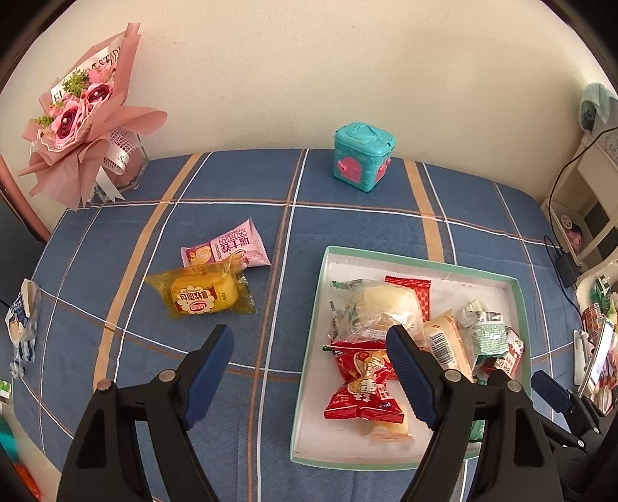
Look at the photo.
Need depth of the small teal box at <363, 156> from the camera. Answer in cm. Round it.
approx. 30 cm

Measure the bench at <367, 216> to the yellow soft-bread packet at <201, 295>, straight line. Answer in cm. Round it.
approx. 24 cm

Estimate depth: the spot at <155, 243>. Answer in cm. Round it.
approx. 30 cm

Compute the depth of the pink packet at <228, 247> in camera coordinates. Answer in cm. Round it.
approx. 26 cm

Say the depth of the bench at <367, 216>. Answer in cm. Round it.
approx. 32 cm

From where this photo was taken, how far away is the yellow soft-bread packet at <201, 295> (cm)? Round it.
approx. 22 cm

